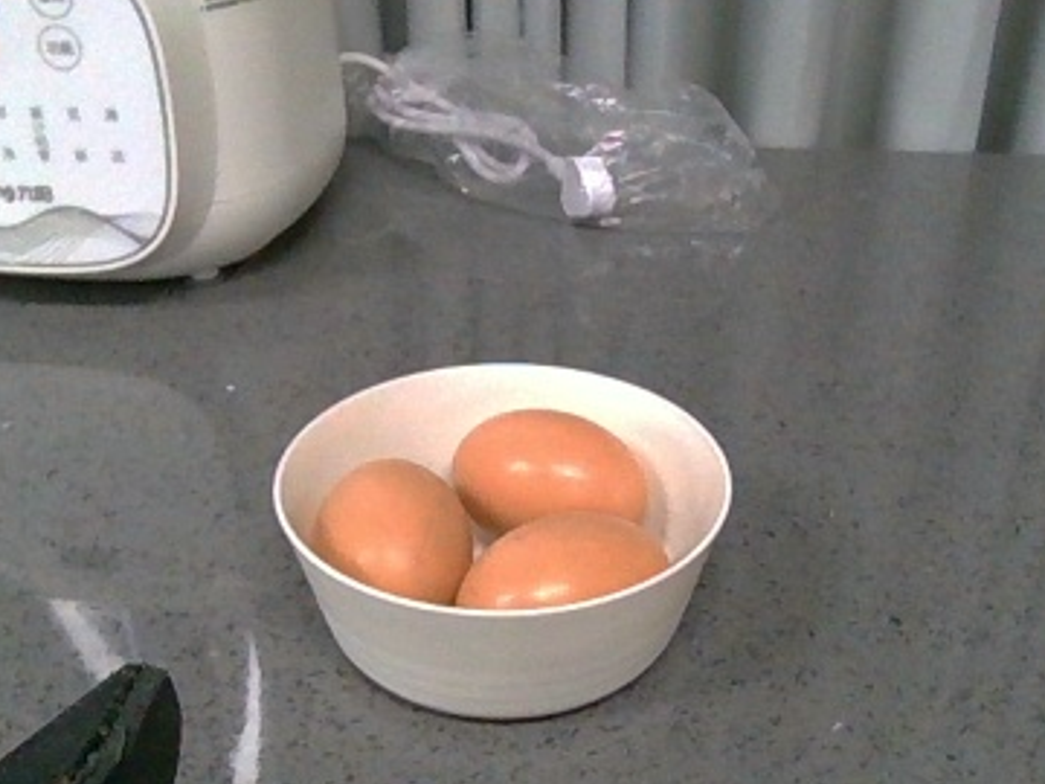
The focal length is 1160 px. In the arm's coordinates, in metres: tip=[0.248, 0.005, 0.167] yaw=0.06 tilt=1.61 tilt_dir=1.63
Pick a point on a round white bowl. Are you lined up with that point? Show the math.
Round white bowl: at (503, 637)
Where the gripper would land if lowered straight down: below the picture
Error right in the picture ≈ -0.016 m
Error up in the picture ≈ 0.133 m
Picture right, in the arm's axes = (cos(yaw), sin(yaw)) = (cos(0.06), sin(0.06)) = (0.998, 0.060)
Picture up, in the arm's axes = (-sin(yaw), cos(yaw)) = (-0.060, 0.998)
Move = error right × picture right + error up × picture up = -0.016 × (0.998, 0.060) + 0.133 × (-0.060, 0.998) = (-0.024, 0.132) m
Target = tip + move = (0.248, 0.005) + (-0.024, 0.132) = (0.224, 0.137) m
Distance to move = √((-0.024)² + 0.132²) = 0.134 m
Lined up (within 0.02 m)? 0.134 ≥ 0.02, so no
